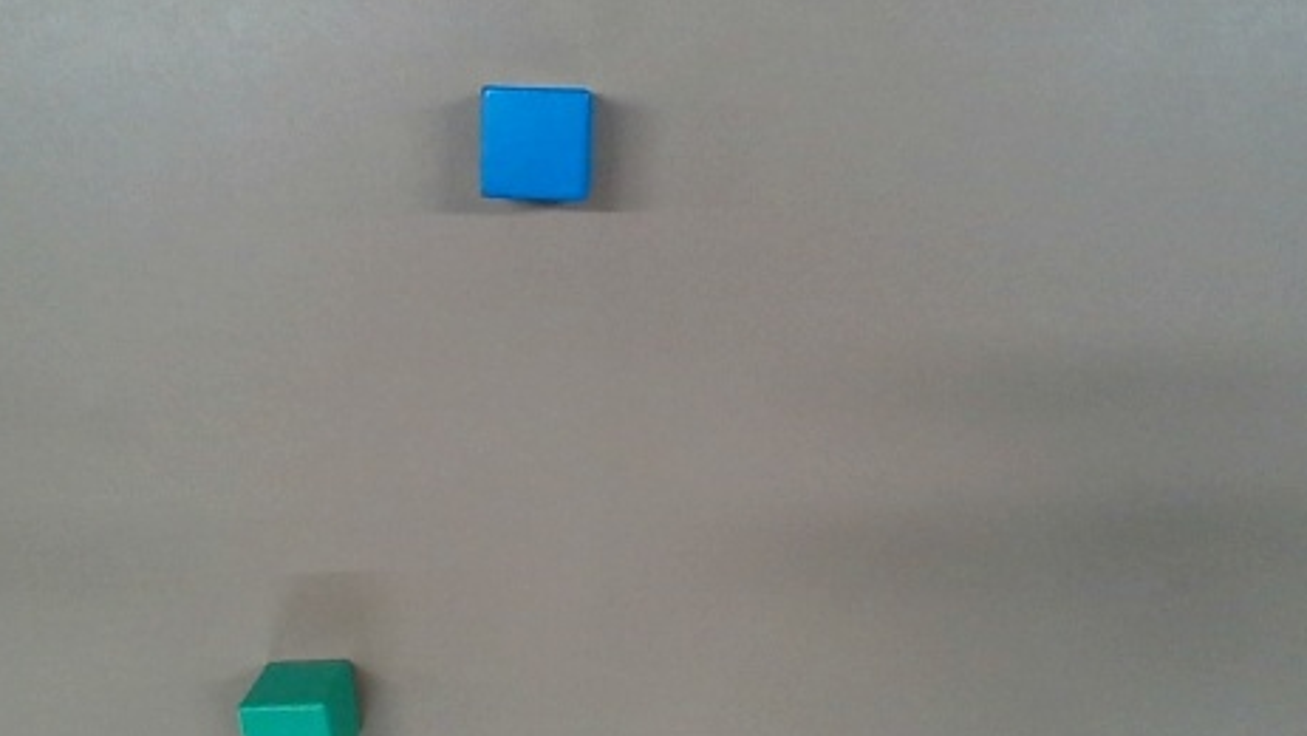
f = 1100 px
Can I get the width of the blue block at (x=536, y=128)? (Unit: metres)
A grasp on the blue block at (x=536, y=128) requires a jaw opening of about 0.049 m.

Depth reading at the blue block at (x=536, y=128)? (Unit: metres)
Seen from the camera, the blue block at (x=536, y=128) lies at a depth of 0.496 m.

